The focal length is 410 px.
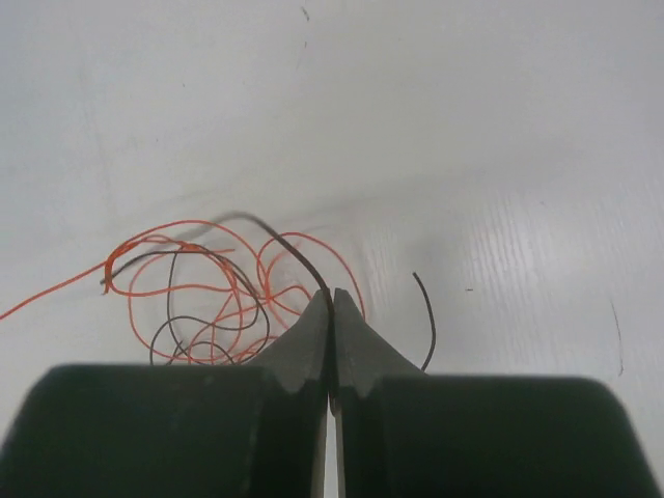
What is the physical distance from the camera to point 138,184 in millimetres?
351

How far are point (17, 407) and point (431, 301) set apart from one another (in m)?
0.412

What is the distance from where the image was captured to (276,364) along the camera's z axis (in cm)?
8.1

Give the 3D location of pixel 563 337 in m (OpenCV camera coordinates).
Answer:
(0.154, 0.055, 0.268)

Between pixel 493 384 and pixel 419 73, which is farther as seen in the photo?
pixel 419 73

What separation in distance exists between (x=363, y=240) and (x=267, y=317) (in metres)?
0.099

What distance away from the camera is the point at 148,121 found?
0.347 metres

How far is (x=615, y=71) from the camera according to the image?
0.255m

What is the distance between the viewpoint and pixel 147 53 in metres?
0.346

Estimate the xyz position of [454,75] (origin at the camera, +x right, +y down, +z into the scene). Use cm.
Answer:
(8.5, -12.5, 28.1)

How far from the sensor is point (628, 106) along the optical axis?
0.254m

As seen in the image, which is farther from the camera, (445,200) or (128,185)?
(128,185)

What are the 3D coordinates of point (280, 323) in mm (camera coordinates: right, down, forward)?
(-41, 54, 319)

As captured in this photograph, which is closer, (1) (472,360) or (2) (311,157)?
(1) (472,360)

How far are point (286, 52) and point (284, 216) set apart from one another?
12.7 cm

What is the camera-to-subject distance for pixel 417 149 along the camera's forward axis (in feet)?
0.948

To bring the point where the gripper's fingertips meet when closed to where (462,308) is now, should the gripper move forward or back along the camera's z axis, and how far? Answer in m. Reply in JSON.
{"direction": "forward", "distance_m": 0.135}

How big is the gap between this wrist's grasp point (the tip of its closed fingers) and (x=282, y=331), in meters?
0.180

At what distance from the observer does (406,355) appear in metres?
0.295

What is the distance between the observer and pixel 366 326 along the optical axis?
0.349ft

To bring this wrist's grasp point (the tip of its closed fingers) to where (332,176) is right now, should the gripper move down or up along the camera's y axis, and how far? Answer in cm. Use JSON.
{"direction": "up", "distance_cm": 7.6}

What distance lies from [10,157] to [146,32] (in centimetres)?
18.6

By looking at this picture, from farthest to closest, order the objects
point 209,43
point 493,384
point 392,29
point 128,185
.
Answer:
point 128,185
point 209,43
point 392,29
point 493,384

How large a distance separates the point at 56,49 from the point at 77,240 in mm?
178

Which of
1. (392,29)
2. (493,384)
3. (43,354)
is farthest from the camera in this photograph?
(43,354)

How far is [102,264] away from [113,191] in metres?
0.066

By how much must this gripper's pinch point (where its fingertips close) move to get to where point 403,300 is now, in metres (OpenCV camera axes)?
(0.052, 0.016, 0.145)
